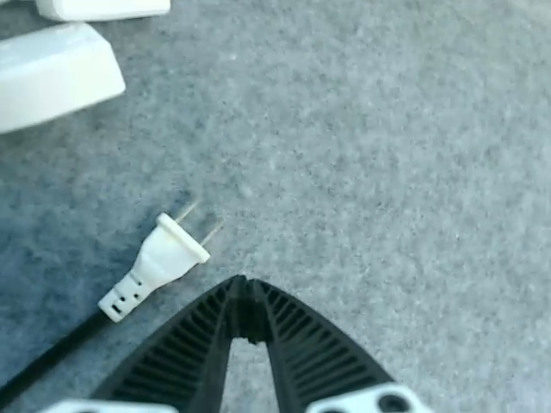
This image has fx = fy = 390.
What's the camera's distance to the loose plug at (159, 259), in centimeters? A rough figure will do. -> Close to 16 cm.
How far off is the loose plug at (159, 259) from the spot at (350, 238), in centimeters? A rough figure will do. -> They're about 9 cm apart.
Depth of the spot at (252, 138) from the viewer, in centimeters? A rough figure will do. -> Roughly 19 cm.
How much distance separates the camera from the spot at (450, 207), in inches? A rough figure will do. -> I'd say 9 in.
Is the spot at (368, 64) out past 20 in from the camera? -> no
